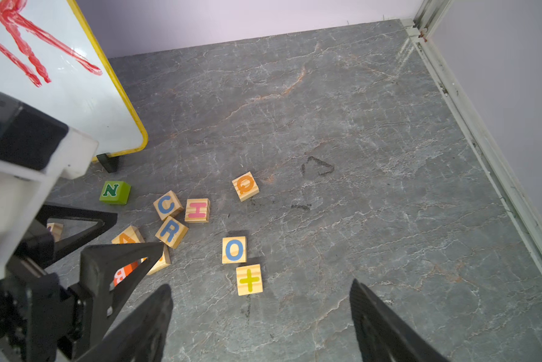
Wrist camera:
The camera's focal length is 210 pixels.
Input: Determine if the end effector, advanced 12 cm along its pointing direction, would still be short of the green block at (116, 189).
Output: Yes.
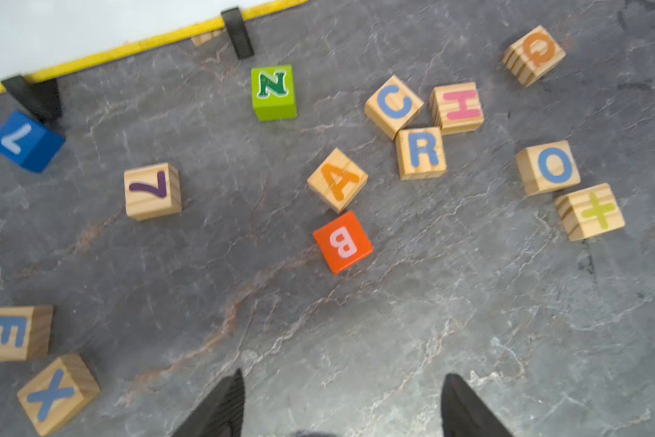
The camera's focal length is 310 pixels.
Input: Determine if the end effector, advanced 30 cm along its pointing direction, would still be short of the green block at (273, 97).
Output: No.
